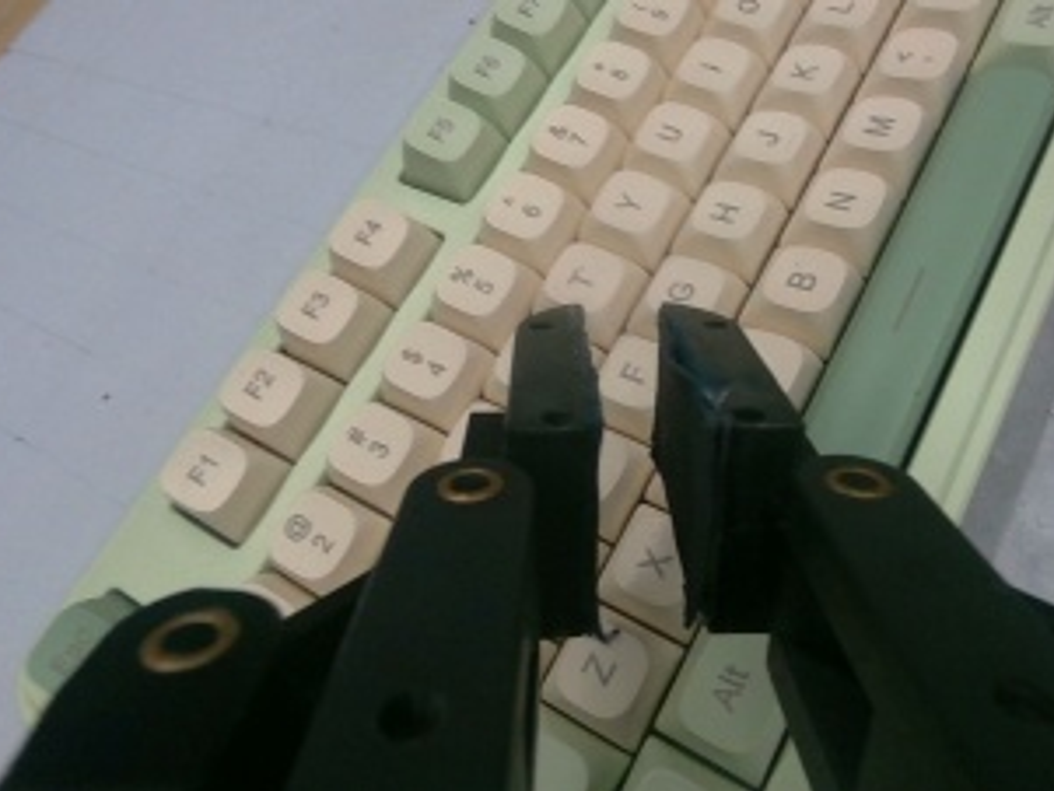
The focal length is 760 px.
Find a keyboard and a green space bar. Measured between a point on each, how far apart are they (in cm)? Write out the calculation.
Keyboard: at (800, 166), depth ≈ 14.8 cm
Green space bar: at (877, 386), depth ≈ 12.6 cm
Offset across the image ≈ 4.5 cm
Depth offset = 14.8 − 12.6 = 2.2 cm
Total distance = √(offset across the image² + depth offset²) = √(4.5² + 2.2²) = 5.0 cm
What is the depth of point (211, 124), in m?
0.249
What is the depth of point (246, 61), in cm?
25.9
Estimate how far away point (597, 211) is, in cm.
15.1
